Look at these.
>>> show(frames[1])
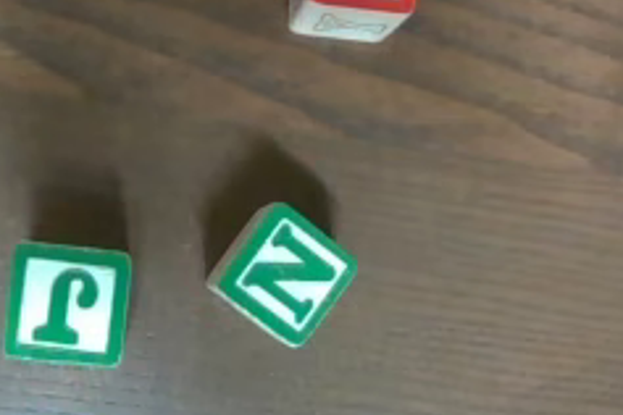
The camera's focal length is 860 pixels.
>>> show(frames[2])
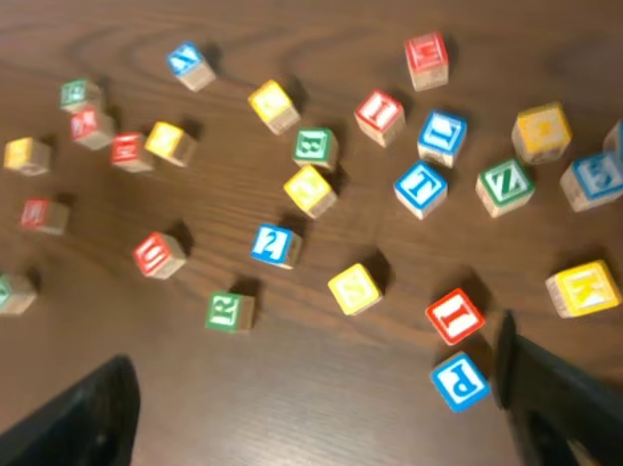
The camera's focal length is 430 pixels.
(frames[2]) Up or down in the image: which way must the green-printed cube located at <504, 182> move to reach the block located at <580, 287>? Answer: Down
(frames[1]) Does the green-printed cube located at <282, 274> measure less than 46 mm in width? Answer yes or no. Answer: Yes
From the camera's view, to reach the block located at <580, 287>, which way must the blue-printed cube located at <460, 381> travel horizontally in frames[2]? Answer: Right
